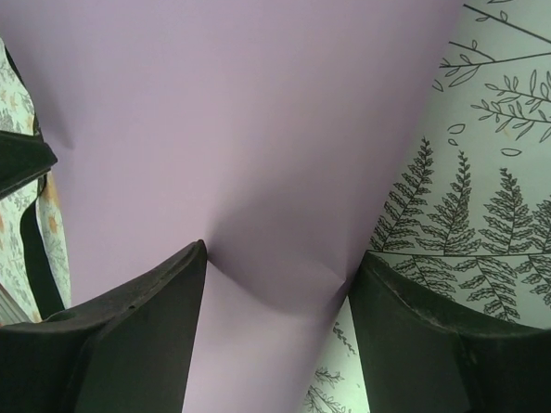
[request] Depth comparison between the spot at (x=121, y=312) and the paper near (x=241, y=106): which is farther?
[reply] The paper near (x=241, y=106).
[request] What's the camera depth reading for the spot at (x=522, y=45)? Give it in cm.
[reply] 9.9 cm.
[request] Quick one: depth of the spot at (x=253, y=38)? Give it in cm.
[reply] 13.7 cm.
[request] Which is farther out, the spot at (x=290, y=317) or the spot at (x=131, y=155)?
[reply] The spot at (x=131, y=155).
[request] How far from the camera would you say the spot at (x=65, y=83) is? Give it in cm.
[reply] 20.2 cm.
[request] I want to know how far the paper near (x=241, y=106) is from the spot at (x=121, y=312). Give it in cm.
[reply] 9.4 cm.
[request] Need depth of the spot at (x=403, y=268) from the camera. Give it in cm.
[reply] 13.7 cm.
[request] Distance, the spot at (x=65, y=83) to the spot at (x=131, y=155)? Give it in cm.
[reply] 6.3 cm.
